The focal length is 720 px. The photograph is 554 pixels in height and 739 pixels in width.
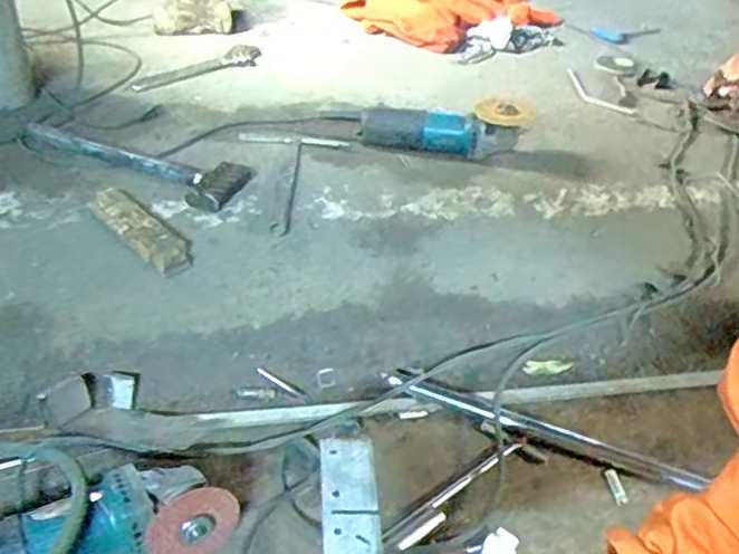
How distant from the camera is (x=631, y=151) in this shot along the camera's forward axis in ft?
3.851

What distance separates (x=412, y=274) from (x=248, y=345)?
225 mm

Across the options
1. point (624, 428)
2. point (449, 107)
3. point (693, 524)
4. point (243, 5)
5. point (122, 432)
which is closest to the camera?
point (693, 524)

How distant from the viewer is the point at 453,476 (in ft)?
2.359

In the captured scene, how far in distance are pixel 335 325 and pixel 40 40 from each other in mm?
940

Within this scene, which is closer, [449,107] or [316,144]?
[316,144]

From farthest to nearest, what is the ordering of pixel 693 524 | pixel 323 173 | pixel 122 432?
pixel 323 173 → pixel 122 432 → pixel 693 524

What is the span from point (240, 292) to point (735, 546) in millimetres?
639

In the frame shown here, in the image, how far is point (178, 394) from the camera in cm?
77.7

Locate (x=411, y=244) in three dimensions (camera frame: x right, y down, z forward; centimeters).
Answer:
(5.5, -4.3, 94.2)

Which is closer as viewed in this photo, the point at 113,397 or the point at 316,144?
the point at 113,397

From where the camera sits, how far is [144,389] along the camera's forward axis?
771 millimetres

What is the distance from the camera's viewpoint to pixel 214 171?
3.318 feet

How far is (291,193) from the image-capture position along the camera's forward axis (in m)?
1.032

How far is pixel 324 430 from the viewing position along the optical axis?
75.5cm

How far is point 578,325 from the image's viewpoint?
2.839 ft

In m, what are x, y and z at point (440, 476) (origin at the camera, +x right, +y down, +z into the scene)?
(0.071, 0.199, 0.722)

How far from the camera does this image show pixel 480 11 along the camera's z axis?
1.630 metres

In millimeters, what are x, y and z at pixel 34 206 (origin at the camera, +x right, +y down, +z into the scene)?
(-450, -95, 967)

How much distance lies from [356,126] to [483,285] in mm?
407

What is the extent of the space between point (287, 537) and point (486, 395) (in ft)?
0.896

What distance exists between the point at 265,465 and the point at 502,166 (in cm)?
61.3
